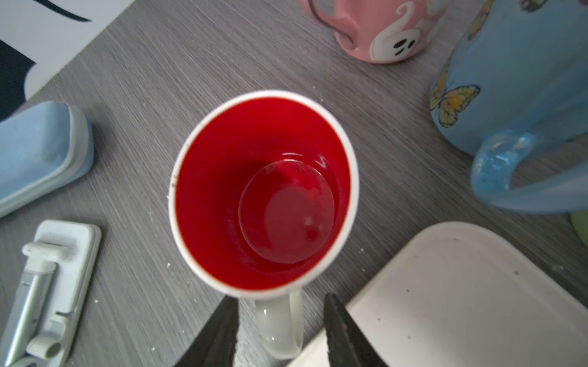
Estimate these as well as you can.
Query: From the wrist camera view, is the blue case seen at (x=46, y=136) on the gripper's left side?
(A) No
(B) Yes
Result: B
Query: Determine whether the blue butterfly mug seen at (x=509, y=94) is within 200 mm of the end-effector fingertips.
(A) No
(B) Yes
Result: B
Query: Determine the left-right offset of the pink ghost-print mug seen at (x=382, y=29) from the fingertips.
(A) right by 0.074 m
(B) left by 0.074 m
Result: A
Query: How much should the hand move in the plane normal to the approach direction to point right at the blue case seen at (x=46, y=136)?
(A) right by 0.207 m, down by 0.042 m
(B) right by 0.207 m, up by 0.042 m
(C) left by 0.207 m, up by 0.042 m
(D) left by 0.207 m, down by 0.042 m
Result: C
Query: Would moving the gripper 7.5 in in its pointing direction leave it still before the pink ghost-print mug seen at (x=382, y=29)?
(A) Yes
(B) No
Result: B
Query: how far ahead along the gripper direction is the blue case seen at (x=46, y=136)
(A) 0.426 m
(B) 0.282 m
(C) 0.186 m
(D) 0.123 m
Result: D
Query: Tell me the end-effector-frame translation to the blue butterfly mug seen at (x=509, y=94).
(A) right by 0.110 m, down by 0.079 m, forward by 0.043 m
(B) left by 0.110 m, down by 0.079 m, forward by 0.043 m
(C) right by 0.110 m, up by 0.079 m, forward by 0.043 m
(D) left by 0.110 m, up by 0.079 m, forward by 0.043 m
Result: C
